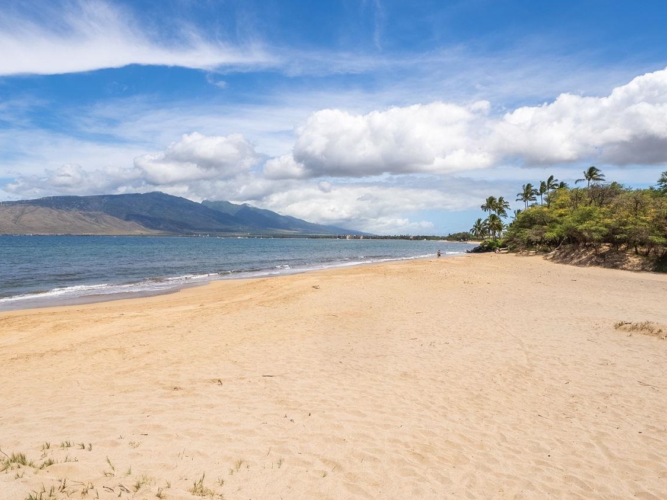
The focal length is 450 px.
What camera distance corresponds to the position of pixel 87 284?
111 ft

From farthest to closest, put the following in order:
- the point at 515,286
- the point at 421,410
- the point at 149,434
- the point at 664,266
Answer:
the point at 664,266 → the point at 515,286 → the point at 421,410 → the point at 149,434

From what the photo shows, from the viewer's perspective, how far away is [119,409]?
7.88m

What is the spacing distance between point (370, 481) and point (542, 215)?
69532 mm

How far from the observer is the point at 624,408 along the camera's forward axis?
8.73 m

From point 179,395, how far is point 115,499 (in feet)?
12.9

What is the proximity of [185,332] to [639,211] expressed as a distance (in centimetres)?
4917

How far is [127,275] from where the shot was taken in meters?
40.9

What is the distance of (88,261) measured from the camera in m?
56.5

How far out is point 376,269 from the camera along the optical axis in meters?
43.7

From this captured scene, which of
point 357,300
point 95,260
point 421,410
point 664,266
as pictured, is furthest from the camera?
point 95,260

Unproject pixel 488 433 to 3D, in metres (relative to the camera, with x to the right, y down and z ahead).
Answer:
(2.52, 3.04, 7.44)

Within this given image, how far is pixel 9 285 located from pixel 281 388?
1289 inches

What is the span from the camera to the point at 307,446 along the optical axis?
6.61 meters

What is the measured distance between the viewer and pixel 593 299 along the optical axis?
2323 cm

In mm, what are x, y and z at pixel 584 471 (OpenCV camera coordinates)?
(3485, 3133, 6390)

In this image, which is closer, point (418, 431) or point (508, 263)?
point (418, 431)

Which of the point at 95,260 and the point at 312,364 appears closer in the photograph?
the point at 312,364

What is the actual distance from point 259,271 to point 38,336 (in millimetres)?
33327

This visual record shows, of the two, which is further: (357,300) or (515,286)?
(515,286)

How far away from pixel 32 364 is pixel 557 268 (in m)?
46.6

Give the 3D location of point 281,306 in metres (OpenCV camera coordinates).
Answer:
(-2.42, 2.68, 20.50)

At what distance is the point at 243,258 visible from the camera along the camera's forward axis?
69.1 meters
